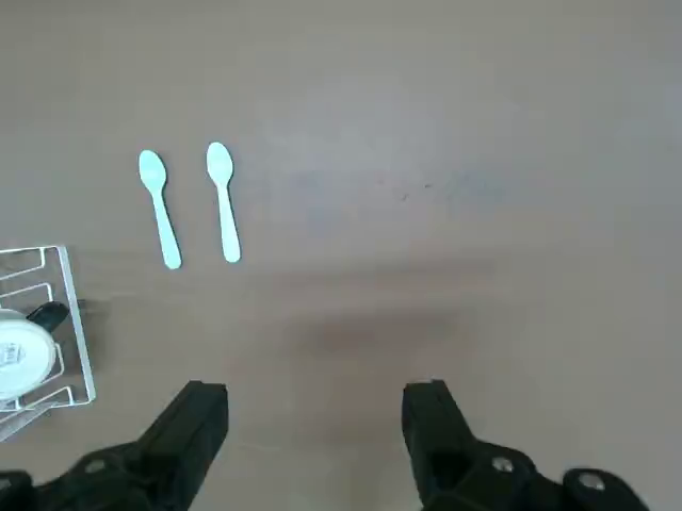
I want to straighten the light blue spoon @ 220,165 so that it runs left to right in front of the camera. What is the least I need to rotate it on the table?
roughly 87°
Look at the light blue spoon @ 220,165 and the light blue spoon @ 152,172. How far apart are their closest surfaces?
roughly 5.5cm
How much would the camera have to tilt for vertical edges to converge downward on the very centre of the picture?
roughly 8°
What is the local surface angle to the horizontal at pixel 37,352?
roughly 30°
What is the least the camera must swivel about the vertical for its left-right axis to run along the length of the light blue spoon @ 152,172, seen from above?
roughly 84°
